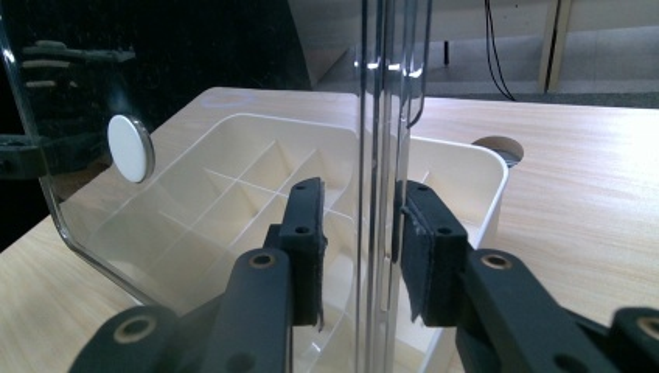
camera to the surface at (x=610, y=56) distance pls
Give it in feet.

4.6 feet

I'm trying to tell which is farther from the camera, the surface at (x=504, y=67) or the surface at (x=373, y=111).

the surface at (x=504, y=67)

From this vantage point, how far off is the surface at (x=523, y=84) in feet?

4.6 feet

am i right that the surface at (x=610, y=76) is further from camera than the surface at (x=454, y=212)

yes

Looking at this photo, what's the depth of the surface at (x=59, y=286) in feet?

1.2 feet

